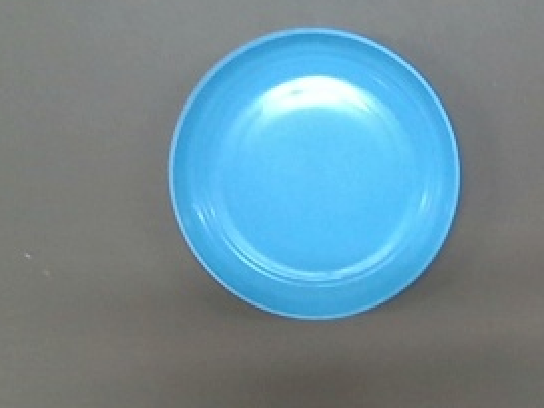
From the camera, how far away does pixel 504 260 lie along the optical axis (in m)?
0.547

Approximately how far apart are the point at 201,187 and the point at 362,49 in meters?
0.145

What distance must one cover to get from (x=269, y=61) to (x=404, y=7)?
0.329 feet

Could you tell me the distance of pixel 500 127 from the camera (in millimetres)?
536

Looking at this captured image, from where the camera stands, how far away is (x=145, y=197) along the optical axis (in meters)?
0.566

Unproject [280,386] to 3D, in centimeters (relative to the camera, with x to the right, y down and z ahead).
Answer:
(0.7, 13.5, 57.5)

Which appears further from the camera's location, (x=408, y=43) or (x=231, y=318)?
(x=231, y=318)

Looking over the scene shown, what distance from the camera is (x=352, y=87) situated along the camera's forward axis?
1.753 ft

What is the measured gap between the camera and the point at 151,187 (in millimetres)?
565

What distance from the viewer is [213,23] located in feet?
1.790

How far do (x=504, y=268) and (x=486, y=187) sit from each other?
0.196 ft

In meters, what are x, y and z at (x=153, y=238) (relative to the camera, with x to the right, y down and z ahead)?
(-0.084, 0.025, 0.570)

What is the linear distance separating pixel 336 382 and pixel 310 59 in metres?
0.234

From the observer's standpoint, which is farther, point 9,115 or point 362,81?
point 9,115

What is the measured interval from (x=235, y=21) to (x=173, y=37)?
45mm

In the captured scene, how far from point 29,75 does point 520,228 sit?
14.34 inches

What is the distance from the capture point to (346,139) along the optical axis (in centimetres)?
54.0

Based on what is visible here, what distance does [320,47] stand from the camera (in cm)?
52.6

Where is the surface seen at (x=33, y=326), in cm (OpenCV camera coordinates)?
(-17.4, 9.0, 58.7)

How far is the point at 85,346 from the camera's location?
58.5 centimetres

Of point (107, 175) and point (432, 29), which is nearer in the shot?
point (432, 29)
